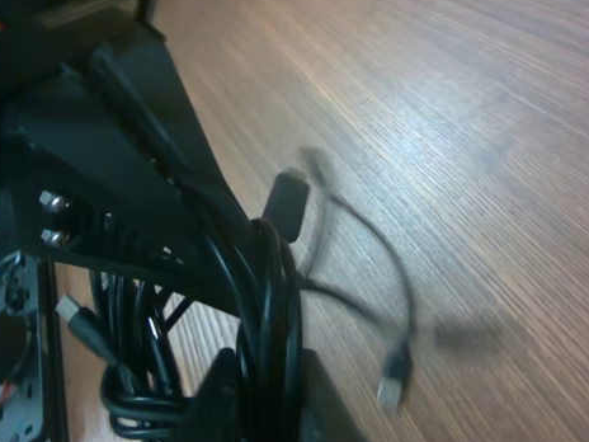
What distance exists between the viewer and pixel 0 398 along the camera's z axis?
13.98 inches

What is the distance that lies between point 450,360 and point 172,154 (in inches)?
8.24

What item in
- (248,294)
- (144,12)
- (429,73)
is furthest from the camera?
(429,73)

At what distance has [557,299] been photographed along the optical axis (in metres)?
0.233

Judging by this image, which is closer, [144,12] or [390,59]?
[144,12]

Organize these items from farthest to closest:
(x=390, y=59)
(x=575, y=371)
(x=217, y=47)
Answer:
(x=217, y=47) > (x=390, y=59) > (x=575, y=371)

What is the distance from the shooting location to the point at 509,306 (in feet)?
0.794

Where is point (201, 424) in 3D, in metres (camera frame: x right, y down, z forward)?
(-0.014, 0.030, 0.060)

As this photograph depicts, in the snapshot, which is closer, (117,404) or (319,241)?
(117,404)

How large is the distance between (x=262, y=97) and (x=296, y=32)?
0.279 ft

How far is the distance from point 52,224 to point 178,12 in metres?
0.577

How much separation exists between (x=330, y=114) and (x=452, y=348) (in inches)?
8.53

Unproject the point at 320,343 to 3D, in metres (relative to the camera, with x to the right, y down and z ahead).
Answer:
(0.017, 0.084, 0.283)

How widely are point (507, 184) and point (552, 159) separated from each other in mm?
30

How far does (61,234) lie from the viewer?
115 millimetres

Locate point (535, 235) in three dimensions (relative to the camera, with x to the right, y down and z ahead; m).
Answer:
(0.143, 0.009, 0.252)

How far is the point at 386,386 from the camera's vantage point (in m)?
0.253

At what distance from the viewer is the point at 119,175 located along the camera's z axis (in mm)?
93

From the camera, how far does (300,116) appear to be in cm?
38.4

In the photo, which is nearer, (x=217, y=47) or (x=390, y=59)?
(x=390, y=59)

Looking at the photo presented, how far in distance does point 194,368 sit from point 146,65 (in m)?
0.269

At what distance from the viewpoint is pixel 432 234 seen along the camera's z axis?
0.280m

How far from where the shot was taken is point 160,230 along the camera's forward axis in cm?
10.0
